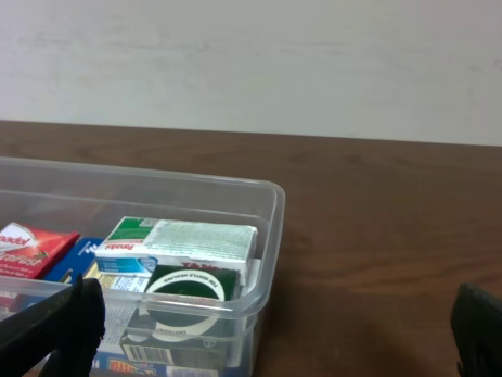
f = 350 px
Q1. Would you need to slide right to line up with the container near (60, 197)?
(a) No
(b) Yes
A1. (a) No

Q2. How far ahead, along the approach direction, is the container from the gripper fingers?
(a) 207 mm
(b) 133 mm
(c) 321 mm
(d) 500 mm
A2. (a) 207 mm

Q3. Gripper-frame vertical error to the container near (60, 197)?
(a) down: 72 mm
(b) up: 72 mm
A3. (a) down: 72 mm

